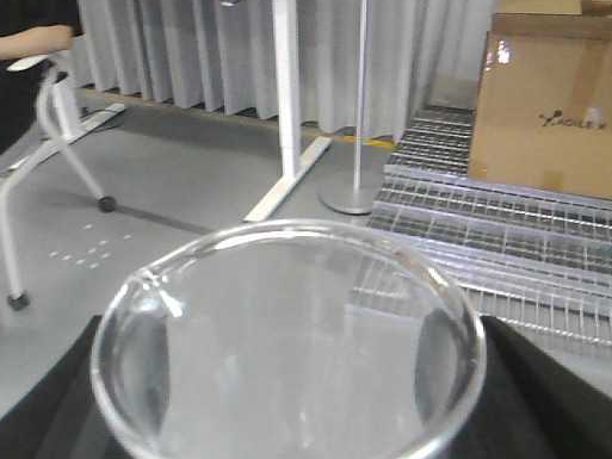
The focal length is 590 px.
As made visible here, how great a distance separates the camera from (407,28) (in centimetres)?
213.0

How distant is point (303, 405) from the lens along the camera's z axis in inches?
5.21

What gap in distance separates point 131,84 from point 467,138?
5.337 ft

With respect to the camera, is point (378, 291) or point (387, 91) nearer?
point (378, 291)

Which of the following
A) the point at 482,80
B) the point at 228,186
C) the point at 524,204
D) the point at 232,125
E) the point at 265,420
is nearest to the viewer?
the point at 265,420

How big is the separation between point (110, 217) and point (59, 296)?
40.4 centimetres

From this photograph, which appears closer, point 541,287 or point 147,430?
point 147,430

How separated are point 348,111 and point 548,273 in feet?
3.74

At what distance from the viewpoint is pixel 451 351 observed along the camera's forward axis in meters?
0.11

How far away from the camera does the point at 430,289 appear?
0.400ft

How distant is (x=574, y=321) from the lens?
1.58 meters

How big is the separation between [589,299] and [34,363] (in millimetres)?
1421

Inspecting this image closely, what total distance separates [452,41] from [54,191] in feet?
5.23

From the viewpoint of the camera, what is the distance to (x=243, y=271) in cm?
13.7

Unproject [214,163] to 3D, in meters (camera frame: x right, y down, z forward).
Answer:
(-0.362, -0.259, 2.298)

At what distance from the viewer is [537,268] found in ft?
5.20

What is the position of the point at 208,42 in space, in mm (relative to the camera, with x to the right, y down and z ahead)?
(-419, -803, 2479)

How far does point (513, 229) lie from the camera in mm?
1654

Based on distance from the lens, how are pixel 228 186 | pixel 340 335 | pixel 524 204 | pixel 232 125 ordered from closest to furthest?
pixel 340 335 → pixel 524 204 → pixel 228 186 → pixel 232 125

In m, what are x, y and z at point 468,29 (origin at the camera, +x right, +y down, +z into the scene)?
(0.593, -0.735, 2.143)

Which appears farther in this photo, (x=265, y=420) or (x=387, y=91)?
(x=387, y=91)

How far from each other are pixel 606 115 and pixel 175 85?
180.1cm

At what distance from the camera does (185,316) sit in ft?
0.42
